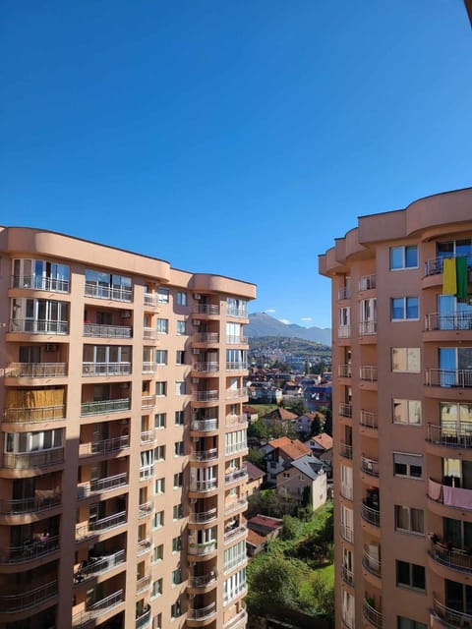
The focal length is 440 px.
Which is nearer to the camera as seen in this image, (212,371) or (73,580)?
(73,580)

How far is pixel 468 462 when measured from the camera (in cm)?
1421

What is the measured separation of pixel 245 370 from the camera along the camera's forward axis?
29094 mm

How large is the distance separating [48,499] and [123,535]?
15.4 feet

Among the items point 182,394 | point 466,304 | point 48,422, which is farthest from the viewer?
point 182,394

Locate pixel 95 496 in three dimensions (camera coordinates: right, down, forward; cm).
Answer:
(-609, 793, 1902)

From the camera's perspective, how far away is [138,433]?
21.2 meters

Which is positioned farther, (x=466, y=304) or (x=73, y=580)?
(x=73, y=580)

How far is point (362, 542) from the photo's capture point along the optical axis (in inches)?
663

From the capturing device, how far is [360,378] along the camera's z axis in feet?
57.7

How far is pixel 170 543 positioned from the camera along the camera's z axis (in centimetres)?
2380

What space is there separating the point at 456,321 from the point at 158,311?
1425 cm

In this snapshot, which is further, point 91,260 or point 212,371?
point 212,371

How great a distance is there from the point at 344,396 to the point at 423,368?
17.3 ft

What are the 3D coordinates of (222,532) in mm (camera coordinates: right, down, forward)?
(-799, 13103, 26328)

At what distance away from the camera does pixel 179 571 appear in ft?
80.2

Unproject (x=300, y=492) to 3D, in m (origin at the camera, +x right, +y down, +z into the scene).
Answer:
(8.72, 24.16, 59.25)

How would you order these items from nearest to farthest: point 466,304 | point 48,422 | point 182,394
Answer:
point 466,304 < point 48,422 < point 182,394

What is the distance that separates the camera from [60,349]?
60.5ft

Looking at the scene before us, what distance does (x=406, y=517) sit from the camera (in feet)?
50.3

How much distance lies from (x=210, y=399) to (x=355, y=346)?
11.2 meters

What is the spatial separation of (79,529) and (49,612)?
10.2 feet

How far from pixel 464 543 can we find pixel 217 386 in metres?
15.6
